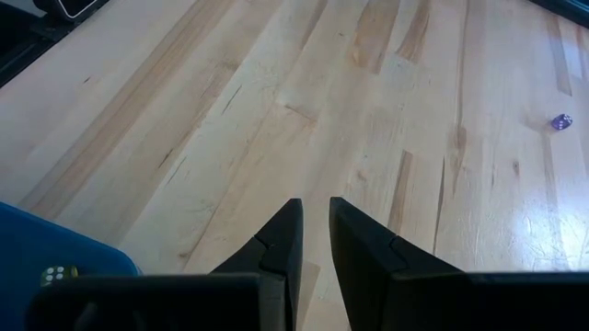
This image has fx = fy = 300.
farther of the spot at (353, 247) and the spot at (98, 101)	The spot at (98, 101).
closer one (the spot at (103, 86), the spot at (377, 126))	The spot at (103, 86).
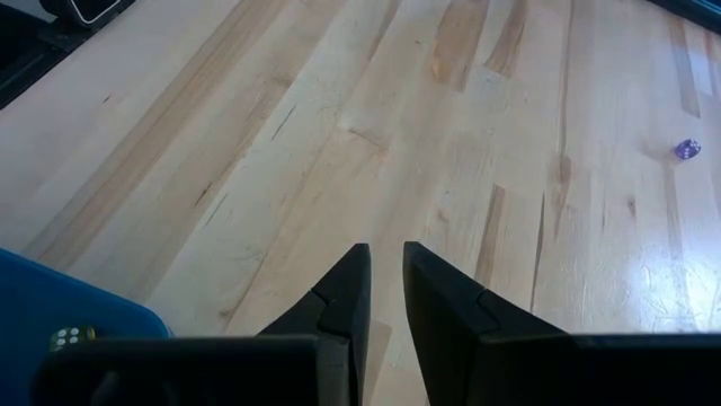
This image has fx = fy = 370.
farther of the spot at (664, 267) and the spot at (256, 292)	The spot at (664, 267).
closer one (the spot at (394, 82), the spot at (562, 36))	The spot at (394, 82).
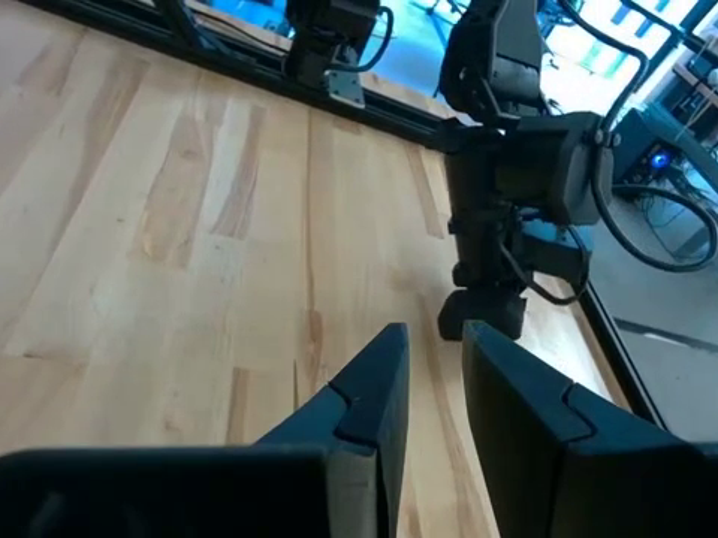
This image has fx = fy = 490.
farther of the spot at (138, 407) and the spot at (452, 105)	The spot at (452, 105).
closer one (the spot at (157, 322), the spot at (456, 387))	The spot at (157, 322).
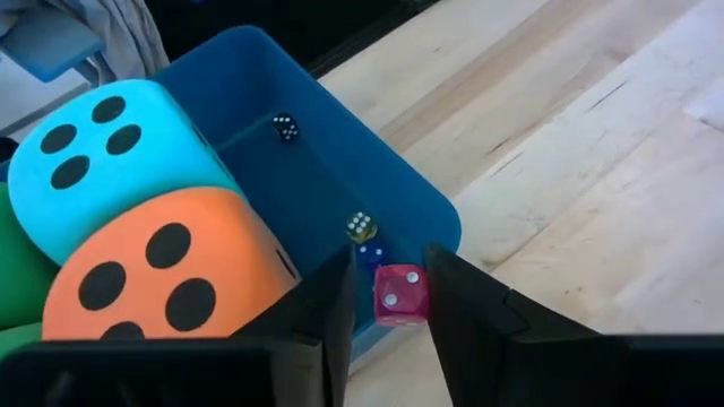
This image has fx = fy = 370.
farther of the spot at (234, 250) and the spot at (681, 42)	The spot at (681, 42).
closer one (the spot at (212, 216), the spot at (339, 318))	The spot at (339, 318).
